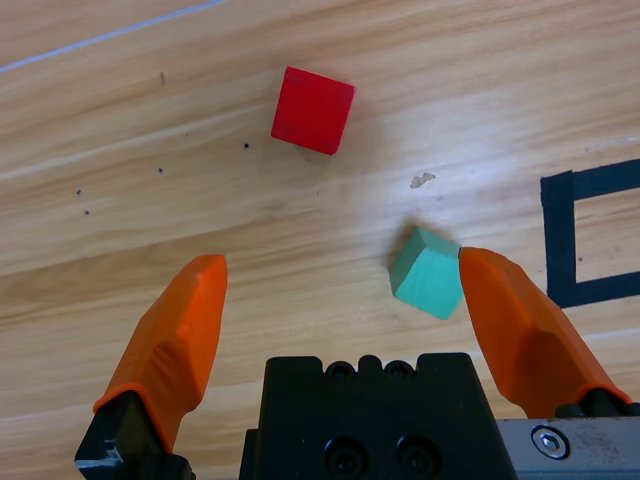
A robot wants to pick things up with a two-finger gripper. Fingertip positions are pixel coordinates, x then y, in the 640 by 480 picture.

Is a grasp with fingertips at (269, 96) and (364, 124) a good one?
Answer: Yes

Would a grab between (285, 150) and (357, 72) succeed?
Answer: Yes

